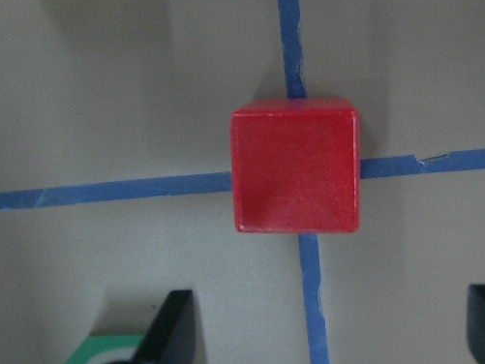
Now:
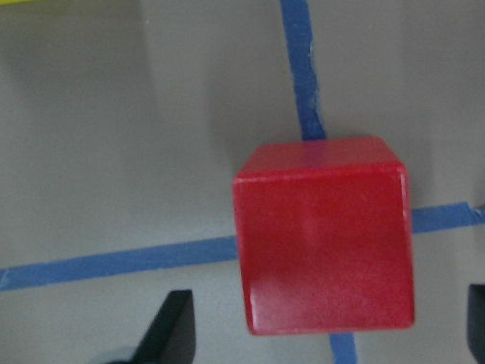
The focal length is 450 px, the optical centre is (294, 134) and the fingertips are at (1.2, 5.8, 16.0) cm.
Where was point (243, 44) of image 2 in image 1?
[245, 19]
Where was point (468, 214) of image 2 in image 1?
[414, 165]
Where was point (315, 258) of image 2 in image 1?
[287, 175]
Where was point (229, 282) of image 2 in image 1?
[223, 209]
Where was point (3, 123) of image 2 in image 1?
[51, 70]
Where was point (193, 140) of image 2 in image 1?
[201, 93]
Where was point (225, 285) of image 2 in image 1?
[219, 211]
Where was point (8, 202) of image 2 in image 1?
[50, 135]
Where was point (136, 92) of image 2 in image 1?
[159, 52]
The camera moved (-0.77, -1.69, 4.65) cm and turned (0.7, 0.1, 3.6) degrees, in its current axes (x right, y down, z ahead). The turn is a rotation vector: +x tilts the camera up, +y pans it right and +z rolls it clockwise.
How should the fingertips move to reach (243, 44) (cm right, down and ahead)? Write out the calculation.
Same point in image 1: (245, 19)
Lens distortion: small
With the camera's turn undone = (245, 19) rotated by (-0.7, -0.1, -3.6) degrees = (237, 28)
Disparity in y = 28 - 44 = -16 px
Pixels from centre = 28 - 134 = -106 px
Depth = (focal length * move down - pixels from centre * move ahead) / disparity = (450 * (-1.69) - (-106) * 4.65) / (-16) = (-760.5 - (-492.9)) / (-16) = -267.6 / (-16) = 16.7 cm
Right of the camera = (x - centre x) * depth / focal length = (243 - 294) * 16.7 / 450 = -1.9 cm
Down from the camera = (y - centre y) * depth / focal length = (44 - 134) * 16.7 / 450 = -3.3 cm
From the fingertips = (right, down, depth) - fingertips = (-1.9, -3.3, 16.7) - (1.2, 5.8, 16.0) = (-3.1, -9.1, 0.7) cm
Between the fingers? no
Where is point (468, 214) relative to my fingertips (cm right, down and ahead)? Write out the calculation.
Same point in image 1: (414, 165)
Lens distortion: small
With the camera's turn undone = (414, 165) rotated by (-0.7, -0.1, -3.6) degrees = (415, 163)
Disparity in x = 415 - 468 = -53 px
Pixels from centre = 415 - 294 = 121 px
Depth = (focal length * move right - pixels from centre * move ahead) / disparity = (450 * (-0.77) - 121 * 4.65) / (-53) = (-346.5 - 562.65) / (-53) = -909.15 / (-53) = 17.2 cm
Right of the camera = (x - centre x) * depth / focal length = (468 - 294) * 17.2 / 450 = 6.7 cm
Down from the camera = (y - centre y) * depth / focal length = (214 - 134) * 17.2 / 450 = 3.1 cm
From the fingertips = (right, down, depth) - fingertips = (6.7, 3.1, 17.2) - (1.2, 5.8, 16.0) = (5.5, -2.7, 1.2) cm
Between the fingers? no
